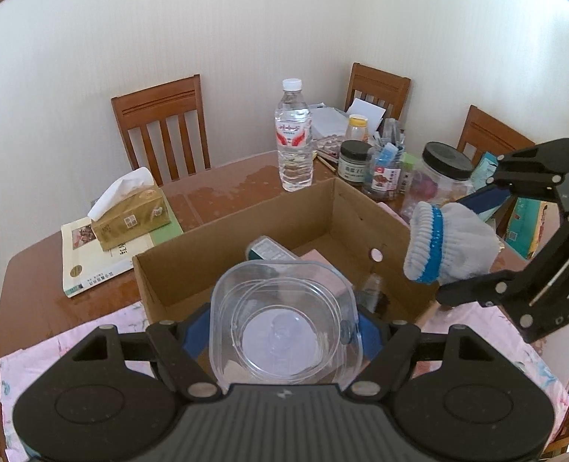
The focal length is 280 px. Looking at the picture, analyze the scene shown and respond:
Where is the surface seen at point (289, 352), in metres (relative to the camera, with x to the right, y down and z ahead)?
(0.002, 0.063, 0.133)

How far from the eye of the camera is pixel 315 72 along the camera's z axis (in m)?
1.299

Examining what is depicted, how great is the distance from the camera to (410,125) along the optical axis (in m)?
1.192

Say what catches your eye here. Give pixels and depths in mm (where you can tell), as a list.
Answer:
- cardboard box [362, 206]: 360 mm
- clear plastic container [285, 323]

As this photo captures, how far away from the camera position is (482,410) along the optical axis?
0.131 feet

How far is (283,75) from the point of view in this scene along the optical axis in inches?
48.28

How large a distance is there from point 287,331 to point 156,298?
241 mm

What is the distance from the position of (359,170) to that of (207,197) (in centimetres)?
31.1

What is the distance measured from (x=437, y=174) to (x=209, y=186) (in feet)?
1.451

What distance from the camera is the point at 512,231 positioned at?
0.718m

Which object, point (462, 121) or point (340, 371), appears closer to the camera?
point (340, 371)

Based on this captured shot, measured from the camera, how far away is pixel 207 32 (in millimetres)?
923

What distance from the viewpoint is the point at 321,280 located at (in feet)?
0.470

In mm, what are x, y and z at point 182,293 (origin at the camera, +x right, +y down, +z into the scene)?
(-136, 82, 346)

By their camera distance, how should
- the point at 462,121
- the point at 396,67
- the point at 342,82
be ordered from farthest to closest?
the point at 342,82 > the point at 396,67 > the point at 462,121

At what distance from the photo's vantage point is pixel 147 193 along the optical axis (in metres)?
0.416

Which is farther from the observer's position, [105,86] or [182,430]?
[105,86]

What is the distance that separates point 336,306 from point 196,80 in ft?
3.856
